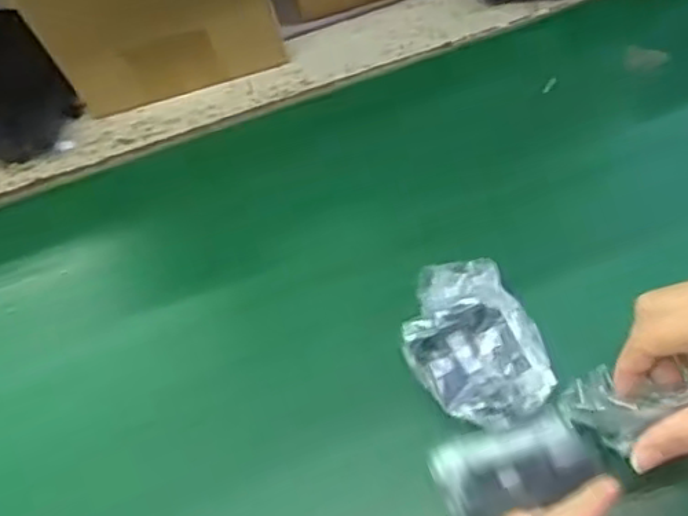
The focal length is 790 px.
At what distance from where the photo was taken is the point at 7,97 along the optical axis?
521 millimetres

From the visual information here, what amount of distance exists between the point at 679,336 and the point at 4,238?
0.528m

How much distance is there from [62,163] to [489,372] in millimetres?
301

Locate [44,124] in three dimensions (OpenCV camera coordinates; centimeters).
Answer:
(-18.1, -8.3, 52.7)

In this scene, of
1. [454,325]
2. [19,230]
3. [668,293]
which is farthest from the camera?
[19,230]

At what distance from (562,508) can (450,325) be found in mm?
108

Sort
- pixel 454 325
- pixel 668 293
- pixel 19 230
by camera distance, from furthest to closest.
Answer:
pixel 19 230 → pixel 454 325 → pixel 668 293

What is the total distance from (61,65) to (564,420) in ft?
1.130

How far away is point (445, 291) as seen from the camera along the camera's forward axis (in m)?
0.437

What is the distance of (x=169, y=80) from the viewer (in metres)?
0.516

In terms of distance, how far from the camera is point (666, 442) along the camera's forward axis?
33.9 cm

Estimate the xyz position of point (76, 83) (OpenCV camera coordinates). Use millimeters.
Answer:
(-153, -103, 496)

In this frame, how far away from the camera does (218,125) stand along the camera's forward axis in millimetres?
523

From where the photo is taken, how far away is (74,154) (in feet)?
1.731

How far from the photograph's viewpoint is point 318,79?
531mm

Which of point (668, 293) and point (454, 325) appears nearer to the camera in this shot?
point (668, 293)

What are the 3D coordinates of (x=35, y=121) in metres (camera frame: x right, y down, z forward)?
(-0.186, -0.084, 0.526)

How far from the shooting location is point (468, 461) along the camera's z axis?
370mm

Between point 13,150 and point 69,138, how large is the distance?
3.3cm

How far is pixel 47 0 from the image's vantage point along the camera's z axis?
44.9 centimetres

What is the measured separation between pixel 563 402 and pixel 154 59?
0.314 metres

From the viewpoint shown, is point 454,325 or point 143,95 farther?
point 143,95

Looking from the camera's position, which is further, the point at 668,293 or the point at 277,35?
the point at 277,35
